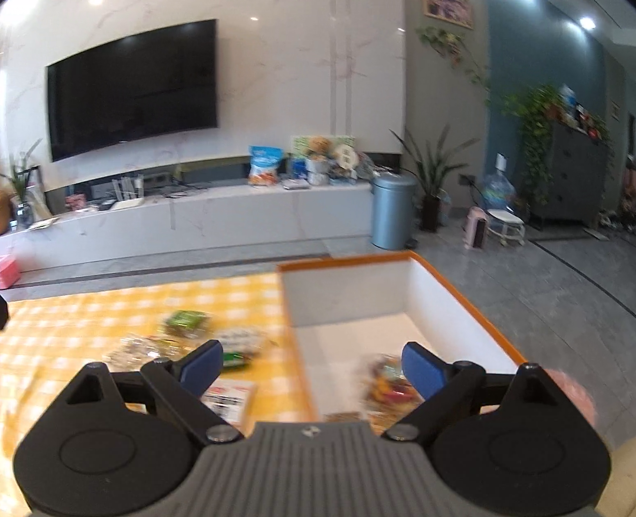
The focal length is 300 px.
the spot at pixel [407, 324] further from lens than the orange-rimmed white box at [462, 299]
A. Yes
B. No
A
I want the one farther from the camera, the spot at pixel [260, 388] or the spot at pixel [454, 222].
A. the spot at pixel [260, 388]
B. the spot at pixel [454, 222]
B
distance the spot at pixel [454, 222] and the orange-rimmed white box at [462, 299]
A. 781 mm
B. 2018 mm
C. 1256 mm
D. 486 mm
B
